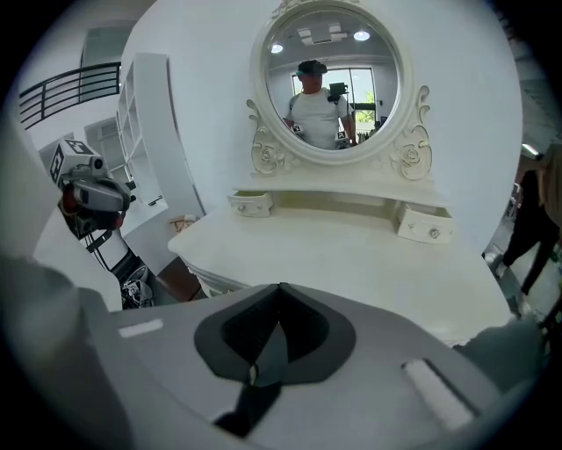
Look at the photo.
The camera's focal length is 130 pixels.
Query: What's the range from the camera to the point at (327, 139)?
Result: approx. 42.3 cm
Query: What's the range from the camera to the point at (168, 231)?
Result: approx. 81.9 cm
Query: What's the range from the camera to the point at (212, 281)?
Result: approx. 31.5 cm
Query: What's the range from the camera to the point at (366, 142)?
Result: approx. 34.7 cm
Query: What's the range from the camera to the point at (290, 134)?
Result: approx. 44.2 cm
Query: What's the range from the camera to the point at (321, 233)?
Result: approx. 35.2 cm
